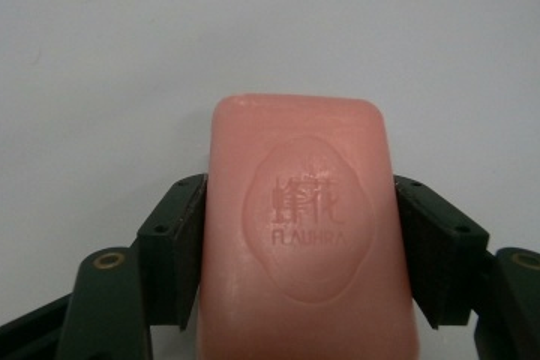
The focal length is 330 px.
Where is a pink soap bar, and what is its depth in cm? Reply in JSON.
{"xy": [306, 294], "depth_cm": 6.7}
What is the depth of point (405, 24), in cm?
14.8
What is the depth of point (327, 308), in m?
0.066
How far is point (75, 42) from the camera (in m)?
0.132
